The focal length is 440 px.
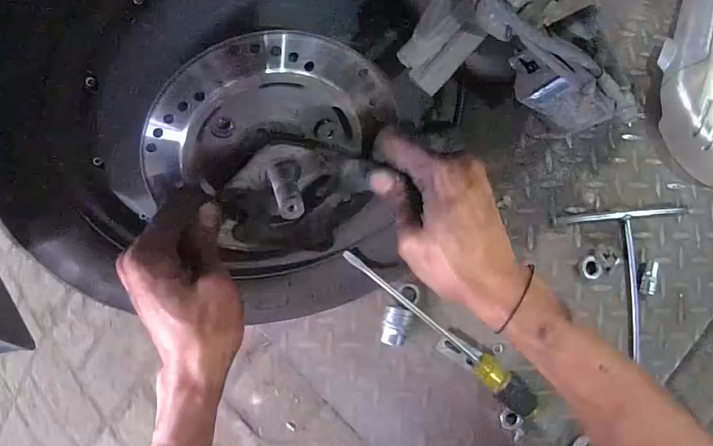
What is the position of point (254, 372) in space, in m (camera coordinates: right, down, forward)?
(-0.134, 0.198, 0.552)

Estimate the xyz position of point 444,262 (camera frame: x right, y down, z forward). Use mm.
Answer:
(55, 23, 270)

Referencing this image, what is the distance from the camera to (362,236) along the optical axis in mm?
441

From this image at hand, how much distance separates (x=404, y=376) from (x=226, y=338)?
31.0 centimetres

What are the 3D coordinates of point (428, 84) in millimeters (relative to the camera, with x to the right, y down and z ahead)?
(49, -92, 280)

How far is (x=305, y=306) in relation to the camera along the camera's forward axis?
45.0 centimetres

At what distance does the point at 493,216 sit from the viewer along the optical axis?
10.77 inches

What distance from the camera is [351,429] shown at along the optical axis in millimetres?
515

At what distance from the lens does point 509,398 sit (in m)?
0.46

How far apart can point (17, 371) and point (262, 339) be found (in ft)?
1.93

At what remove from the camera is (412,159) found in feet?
0.92

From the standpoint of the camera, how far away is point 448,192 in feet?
0.88

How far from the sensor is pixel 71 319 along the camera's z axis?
637 mm

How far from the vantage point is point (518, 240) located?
49.9cm

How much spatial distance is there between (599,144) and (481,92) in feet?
0.79
